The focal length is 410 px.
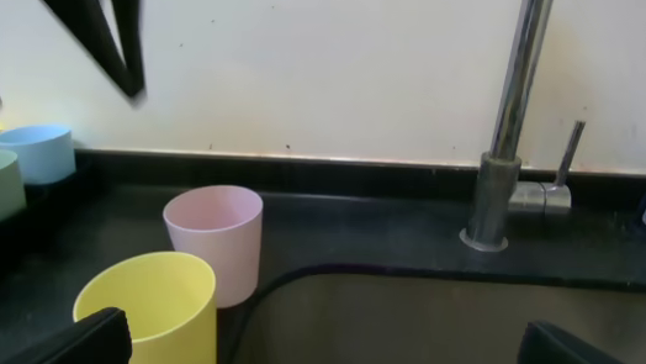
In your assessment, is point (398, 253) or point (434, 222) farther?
point (434, 222)

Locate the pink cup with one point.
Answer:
(215, 258)

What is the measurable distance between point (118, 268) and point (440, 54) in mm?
373

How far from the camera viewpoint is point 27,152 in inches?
17.08

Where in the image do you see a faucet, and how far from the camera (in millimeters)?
(515, 120), 357 millimeters

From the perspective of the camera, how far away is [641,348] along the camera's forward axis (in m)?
0.294

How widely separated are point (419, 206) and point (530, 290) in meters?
0.154

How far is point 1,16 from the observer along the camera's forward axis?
0.470 m

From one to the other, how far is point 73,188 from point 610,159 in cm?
62.3

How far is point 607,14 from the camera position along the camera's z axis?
408 mm

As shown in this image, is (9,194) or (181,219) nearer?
(181,219)

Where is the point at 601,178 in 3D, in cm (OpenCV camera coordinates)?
(31.6, -0.4, 45.2)

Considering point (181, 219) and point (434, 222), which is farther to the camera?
point (434, 222)

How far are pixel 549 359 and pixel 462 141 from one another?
1.381 feet

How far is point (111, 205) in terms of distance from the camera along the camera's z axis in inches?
18.77

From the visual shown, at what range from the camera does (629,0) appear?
0.402 m

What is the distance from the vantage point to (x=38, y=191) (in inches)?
16.94

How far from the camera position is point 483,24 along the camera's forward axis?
424mm

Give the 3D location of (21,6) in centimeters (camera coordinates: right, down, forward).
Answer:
(-33.9, -19.7, 46.3)
